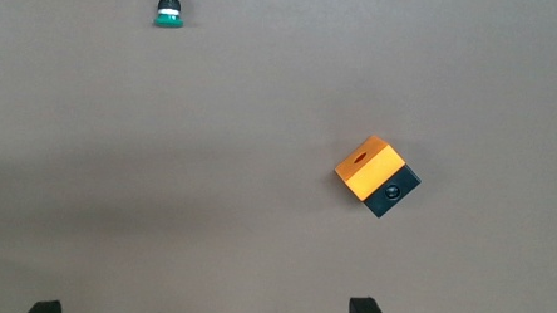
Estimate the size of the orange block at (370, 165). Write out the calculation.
True size ≈ 7.2 cm
Endpoints: (347, 186), (391, 147)
Size in pixels = √((391 − 347)² + (186 − 147)²) = 59 px
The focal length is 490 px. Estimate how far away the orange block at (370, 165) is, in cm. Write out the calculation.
Depth = focal length × true size / size in pixels = 490 × 7.2 / 59 = 59.8 cm
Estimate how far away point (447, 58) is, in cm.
65.1
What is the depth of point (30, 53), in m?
0.655
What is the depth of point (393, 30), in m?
0.647
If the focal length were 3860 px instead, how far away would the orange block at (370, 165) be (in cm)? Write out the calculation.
Depth = focal length × true size / size in pixels = 3860 × 7.2 / 59 = 471.1 cm
